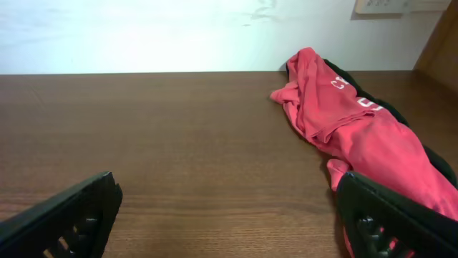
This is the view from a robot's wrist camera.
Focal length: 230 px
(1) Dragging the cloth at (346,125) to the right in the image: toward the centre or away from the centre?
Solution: away from the centre
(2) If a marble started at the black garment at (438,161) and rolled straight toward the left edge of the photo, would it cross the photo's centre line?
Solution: yes
